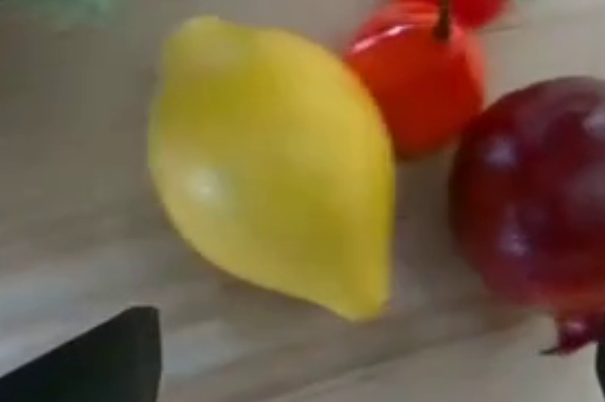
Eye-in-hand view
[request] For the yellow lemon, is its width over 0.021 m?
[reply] yep
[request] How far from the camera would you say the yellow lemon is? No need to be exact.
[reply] 0.13 m
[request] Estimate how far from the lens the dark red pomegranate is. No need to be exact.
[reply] 0.13 m
